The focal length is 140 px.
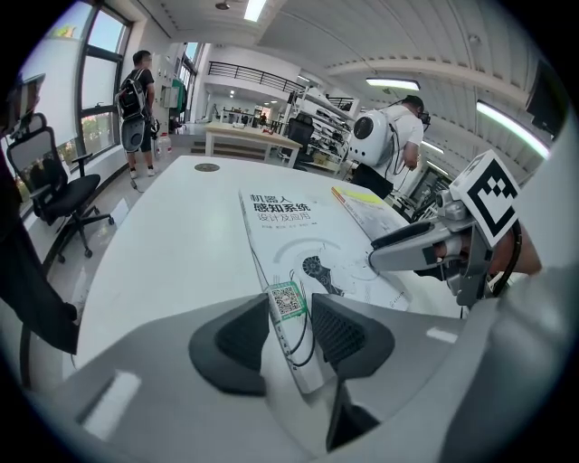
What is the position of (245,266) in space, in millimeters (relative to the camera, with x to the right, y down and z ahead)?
(-42, 39, 134)

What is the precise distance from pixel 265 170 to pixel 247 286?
31.5cm

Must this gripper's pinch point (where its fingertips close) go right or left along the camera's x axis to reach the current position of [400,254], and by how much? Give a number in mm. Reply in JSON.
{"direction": "right", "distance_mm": 126}

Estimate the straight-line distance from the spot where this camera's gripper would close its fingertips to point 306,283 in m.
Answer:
0.016

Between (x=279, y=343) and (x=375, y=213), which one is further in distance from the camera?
(x=375, y=213)

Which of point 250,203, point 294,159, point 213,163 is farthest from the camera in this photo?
point 294,159

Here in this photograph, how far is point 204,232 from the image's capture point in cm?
14.7

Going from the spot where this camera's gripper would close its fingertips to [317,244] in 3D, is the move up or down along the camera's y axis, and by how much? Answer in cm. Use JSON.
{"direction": "up", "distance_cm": 3.4}

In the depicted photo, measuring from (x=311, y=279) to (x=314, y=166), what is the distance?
14.056 feet

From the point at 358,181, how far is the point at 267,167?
3.632 ft

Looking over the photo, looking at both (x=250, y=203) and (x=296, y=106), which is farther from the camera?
(x=296, y=106)

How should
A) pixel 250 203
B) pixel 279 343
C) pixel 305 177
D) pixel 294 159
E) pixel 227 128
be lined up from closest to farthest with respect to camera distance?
pixel 279 343
pixel 250 203
pixel 305 177
pixel 227 128
pixel 294 159

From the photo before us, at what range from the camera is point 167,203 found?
15.9cm

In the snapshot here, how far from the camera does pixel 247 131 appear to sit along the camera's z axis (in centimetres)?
111.5

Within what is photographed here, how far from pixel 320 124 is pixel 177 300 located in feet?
13.839

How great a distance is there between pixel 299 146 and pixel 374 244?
1.476 metres

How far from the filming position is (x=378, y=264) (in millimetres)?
159

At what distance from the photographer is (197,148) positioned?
7.738 ft

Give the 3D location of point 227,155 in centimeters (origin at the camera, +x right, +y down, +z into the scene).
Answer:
(-127.7, -157.4, 260.3)

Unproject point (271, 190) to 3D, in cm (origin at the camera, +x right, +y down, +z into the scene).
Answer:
(-3.0, -7.7, 26.8)

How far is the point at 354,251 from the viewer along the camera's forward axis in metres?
0.189

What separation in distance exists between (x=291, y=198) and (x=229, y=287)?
0.200m

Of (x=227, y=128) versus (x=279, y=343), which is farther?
(x=227, y=128)

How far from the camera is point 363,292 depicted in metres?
0.140

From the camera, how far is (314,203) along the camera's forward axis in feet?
0.903

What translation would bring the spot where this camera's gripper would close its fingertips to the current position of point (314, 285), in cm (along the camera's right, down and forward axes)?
(1.9, 0.1, 1.3)

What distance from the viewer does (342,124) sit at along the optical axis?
312.9 centimetres
